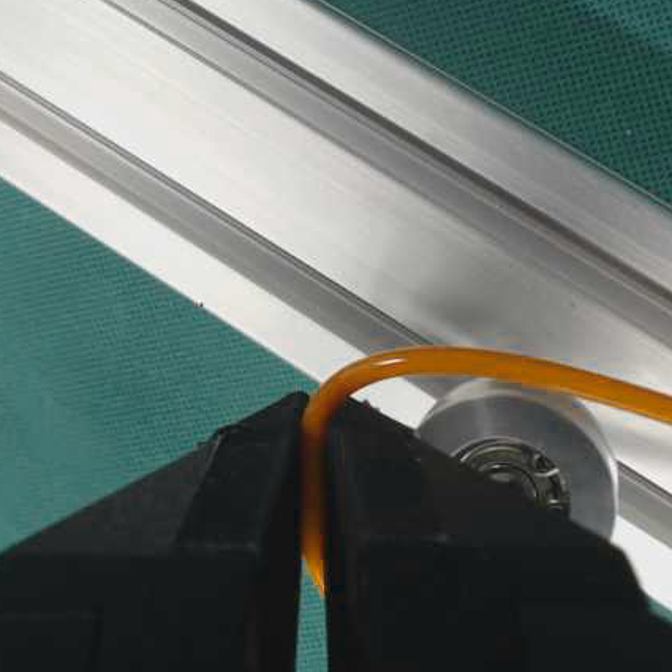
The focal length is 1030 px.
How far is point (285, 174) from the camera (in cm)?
20.7
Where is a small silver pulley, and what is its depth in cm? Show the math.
Position in the image: (535, 443)
Edges: (440, 398), (615, 480)
Apparent size = sqrt((615 - 440)^2 + (480 - 398)^2) = 193 px
Real size: about 3.1 cm
Distance from the camera = focal length * real size / apparent size = 1030 * 3.1 / 193 = 16.5 cm
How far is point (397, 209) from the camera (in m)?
0.20
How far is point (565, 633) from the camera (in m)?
0.07
